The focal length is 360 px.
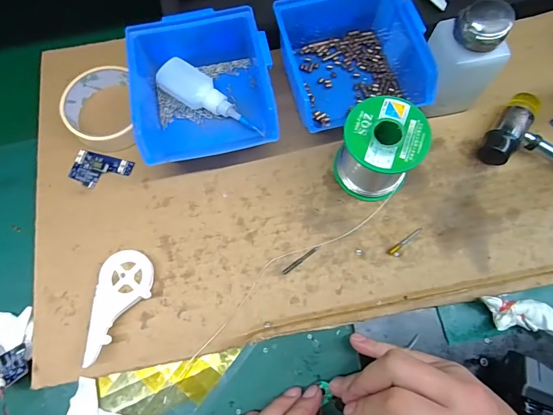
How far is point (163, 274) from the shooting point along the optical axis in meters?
0.330

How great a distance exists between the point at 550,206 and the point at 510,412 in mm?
192

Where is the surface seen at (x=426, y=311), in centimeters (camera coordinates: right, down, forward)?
(13.2, 9.2, 32.0)

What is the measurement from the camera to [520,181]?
0.349 m

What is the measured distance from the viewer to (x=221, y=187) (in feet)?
1.171

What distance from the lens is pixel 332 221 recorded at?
13.54 inches

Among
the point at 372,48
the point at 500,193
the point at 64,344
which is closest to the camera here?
the point at 64,344

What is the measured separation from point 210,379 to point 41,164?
26.6cm

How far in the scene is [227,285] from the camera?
1.078 ft

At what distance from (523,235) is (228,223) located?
271mm

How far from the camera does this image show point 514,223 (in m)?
0.337

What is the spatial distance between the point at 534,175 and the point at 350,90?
196mm

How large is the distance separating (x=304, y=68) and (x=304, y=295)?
23.6cm

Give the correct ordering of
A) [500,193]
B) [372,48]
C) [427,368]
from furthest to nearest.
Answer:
[372,48]
[500,193]
[427,368]

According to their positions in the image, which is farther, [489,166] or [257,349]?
[489,166]

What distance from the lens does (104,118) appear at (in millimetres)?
399

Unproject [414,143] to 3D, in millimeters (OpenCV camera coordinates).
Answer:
(110, -51, 290)

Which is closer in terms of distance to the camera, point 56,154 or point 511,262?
point 511,262

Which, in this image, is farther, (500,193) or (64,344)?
(500,193)

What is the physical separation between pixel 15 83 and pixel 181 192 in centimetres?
24.1

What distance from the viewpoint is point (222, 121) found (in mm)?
375

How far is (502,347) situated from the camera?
30.8 centimetres

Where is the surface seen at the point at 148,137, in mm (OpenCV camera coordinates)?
(-128, -70, 363)
